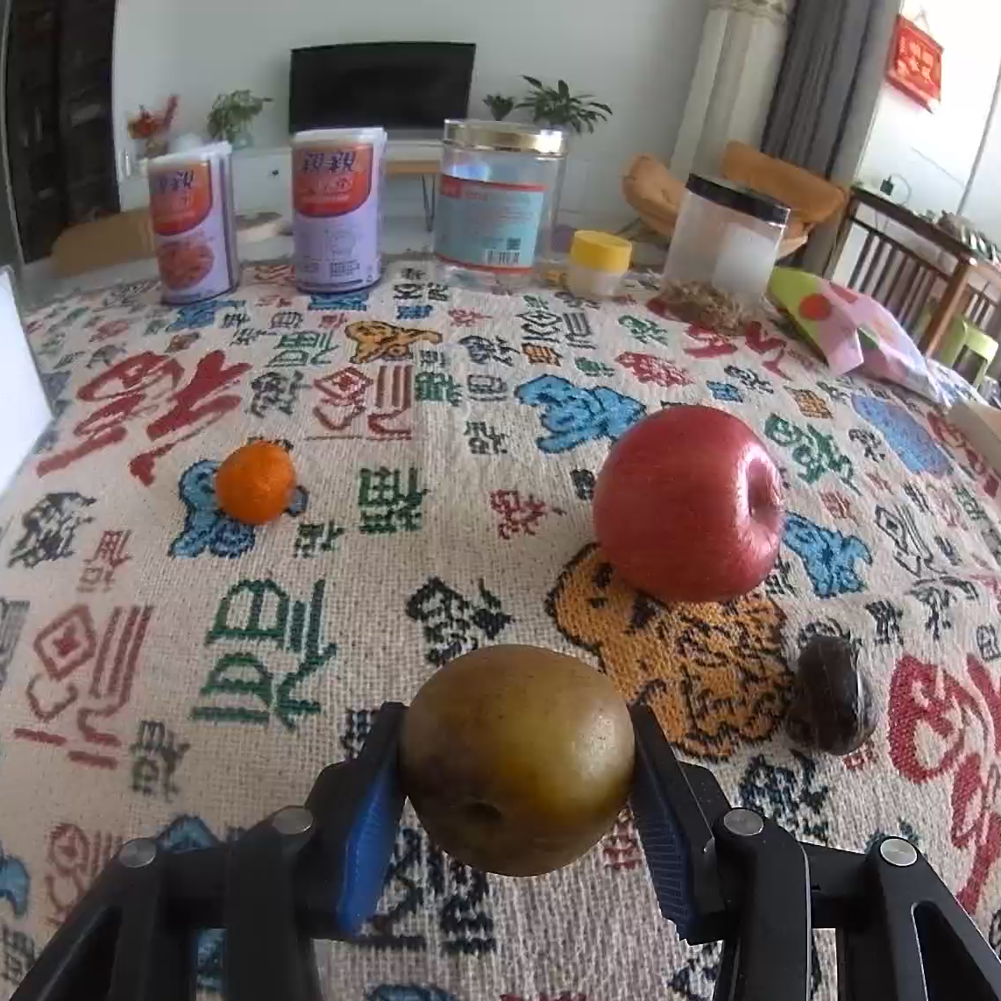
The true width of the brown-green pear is 1.7 in.
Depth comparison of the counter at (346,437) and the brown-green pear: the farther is the counter.
